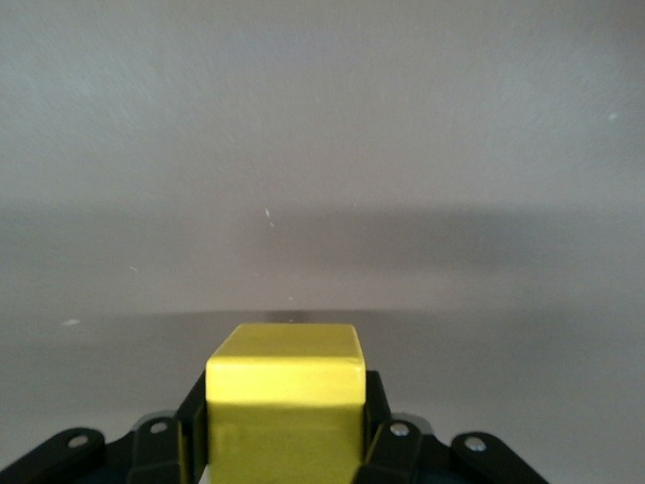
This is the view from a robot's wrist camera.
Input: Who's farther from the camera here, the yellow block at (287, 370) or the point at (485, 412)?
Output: the point at (485, 412)
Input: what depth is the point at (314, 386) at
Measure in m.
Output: 0.132 meters
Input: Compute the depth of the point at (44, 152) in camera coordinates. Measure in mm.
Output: 183 millimeters
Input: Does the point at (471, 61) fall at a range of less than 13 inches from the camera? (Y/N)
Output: Y
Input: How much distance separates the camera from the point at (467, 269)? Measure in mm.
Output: 207 millimeters
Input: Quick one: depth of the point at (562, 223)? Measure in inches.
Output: 8.1 inches
